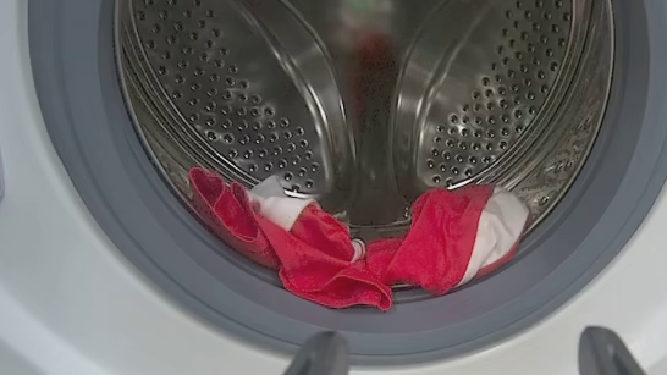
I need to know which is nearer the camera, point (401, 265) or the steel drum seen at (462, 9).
Point (401, 265)
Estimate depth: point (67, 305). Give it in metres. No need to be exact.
0.38 metres
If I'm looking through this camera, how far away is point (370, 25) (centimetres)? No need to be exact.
68 centimetres
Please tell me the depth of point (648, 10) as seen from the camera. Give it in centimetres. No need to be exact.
30 centimetres
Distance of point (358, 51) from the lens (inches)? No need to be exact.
27 inches
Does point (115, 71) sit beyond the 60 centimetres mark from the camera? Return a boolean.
False
